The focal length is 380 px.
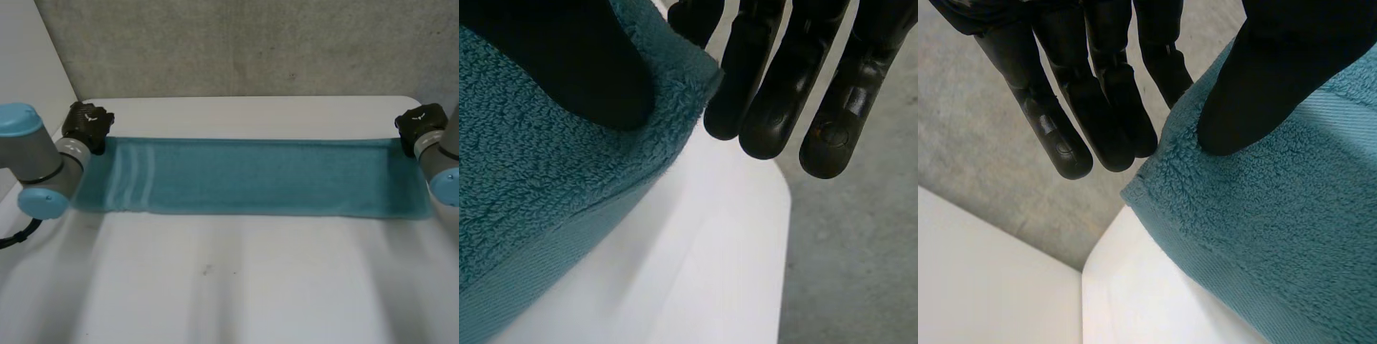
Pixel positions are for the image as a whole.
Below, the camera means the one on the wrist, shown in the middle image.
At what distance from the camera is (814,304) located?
2.272ft

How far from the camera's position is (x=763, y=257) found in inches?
15.87

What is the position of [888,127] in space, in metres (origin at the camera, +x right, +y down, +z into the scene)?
(0.281, -0.063, 0.511)

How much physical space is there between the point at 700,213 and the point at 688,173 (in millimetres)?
42

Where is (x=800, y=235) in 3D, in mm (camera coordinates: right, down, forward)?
(191, 109, 633)

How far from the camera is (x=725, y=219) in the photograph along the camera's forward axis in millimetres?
379

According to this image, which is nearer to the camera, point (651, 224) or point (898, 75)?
point (651, 224)

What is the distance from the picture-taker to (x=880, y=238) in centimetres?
59.2

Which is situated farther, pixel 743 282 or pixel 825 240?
pixel 825 240

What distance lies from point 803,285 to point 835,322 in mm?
105

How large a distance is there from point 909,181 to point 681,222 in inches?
15.72

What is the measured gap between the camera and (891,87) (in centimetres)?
48.7

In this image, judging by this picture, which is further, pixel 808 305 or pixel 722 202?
pixel 808 305

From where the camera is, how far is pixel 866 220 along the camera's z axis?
585mm

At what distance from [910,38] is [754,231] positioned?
0.32m

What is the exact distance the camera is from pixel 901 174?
535 millimetres

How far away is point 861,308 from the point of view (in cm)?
66.5
